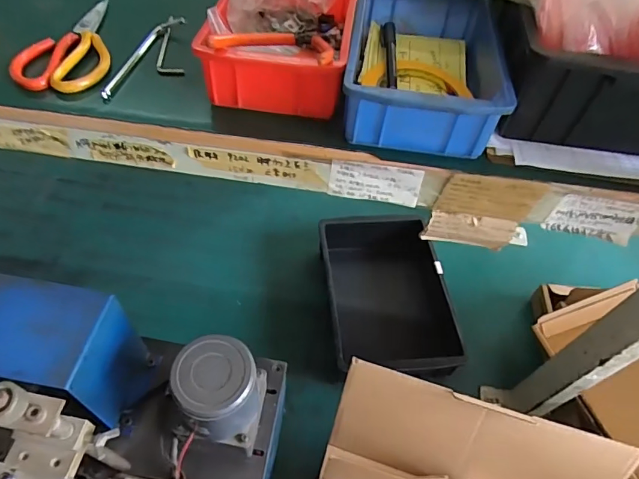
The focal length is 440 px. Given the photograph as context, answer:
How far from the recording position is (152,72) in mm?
449

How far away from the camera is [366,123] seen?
37.1cm

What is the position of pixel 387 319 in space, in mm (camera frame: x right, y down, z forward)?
(121, 144, 796)

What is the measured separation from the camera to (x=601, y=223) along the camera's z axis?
41.7cm

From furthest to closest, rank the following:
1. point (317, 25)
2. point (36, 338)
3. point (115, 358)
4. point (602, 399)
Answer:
point (602, 399) > point (317, 25) > point (115, 358) > point (36, 338)

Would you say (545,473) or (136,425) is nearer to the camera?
(136,425)

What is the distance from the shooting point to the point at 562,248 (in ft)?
2.96

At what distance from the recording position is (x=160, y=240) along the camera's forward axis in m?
0.89

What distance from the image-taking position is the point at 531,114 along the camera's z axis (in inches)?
14.81

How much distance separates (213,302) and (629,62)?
26.90 inches

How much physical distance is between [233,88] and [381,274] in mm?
497

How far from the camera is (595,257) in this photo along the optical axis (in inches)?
33.95

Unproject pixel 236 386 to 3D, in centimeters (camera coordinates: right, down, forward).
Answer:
(-7.3, 13.0, 38.5)

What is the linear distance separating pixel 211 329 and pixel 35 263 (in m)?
0.37

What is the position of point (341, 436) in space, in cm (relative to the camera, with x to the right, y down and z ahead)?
(2.8, 26.2, 58.9)

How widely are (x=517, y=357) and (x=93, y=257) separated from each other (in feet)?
2.64

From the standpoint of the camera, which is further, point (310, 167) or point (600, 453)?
point (600, 453)

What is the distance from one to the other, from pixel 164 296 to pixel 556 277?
733 millimetres

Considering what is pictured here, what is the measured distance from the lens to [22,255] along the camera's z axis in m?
0.83

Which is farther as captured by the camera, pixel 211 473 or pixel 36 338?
pixel 211 473

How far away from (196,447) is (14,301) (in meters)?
0.23

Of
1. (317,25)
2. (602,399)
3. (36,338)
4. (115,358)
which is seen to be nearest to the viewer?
(36,338)

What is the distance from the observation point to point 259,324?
2.577 feet
